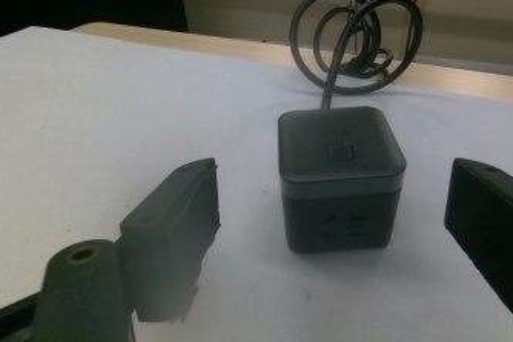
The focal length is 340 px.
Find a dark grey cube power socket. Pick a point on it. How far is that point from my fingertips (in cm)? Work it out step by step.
Where the fingertips would meet: at (328, 177), depth ~ 11.2 cm
Dark grey cube power socket: at (341, 158), depth ~ 15.7 cm
Ahead = object depth - fingertip depth = 15.7 - 11.2 = 4.5 cm
Right of the fingertips ~ 1.0 cm
Down from the fingertips ~ -0.6 cm
Total distance = sqrt(ahead**2 + right**2 + down**2) = sqrt(4.5**2 + 1.0**2 + (-0.6)**2) = 4.6 cm
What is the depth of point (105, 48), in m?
0.434
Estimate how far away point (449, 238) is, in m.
0.187
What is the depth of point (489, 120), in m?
0.277
